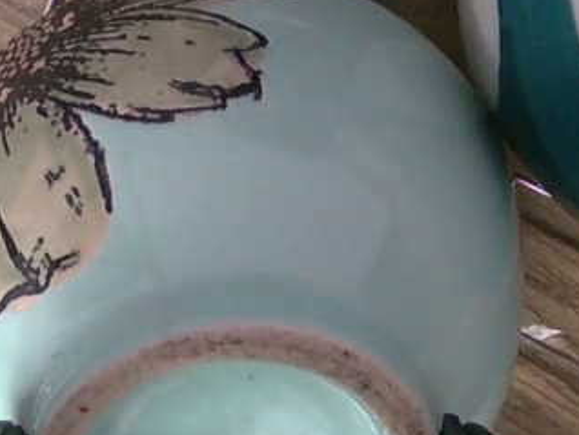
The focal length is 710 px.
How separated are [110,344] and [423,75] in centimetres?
6.1

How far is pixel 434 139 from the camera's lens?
10.3 centimetres

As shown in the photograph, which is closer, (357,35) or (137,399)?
(137,399)

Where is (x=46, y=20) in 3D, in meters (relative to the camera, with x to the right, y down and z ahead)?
(-0.040, -0.032, 0.112)

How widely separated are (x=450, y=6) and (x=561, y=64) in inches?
2.87

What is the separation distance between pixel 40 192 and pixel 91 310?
0.018 metres

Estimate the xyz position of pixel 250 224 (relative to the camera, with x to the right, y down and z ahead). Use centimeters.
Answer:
(-0.5, 0.1, 8.7)

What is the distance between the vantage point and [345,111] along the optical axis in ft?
0.317

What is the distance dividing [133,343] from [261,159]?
0.028m

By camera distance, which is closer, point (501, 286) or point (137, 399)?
point (137, 399)

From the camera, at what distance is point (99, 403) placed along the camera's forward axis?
0.080 metres

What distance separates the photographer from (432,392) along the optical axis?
0.308ft

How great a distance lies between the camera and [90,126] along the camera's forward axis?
0.093 metres

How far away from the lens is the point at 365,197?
0.093m

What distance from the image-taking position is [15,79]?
0.339ft

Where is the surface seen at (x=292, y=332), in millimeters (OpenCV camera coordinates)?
(0, 13, 81)

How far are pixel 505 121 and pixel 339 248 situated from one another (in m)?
0.044

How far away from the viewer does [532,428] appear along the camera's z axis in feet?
0.634

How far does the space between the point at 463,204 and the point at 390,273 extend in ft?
0.060

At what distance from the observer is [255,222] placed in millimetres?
87
